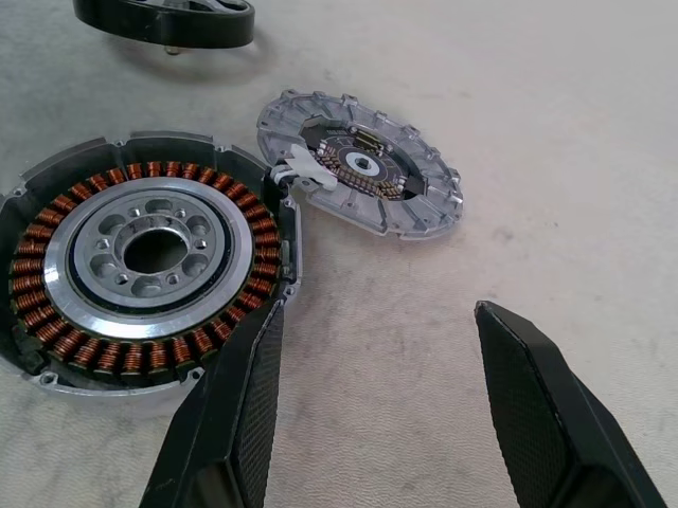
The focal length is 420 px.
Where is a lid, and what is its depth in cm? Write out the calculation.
Location: (363, 166)
Edges: (261, 113), (460, 215)
Apparent size = sqrt((460 - 261)^2 + (215 - 113)^2) = 224 px
Real size: about 8.8 cm
Distance = focal length * real size / apparent size = 420 * 8.8 / 224 = 16.5 cm
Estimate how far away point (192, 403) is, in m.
0.071
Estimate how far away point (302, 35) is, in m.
0.257
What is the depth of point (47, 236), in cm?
11.9
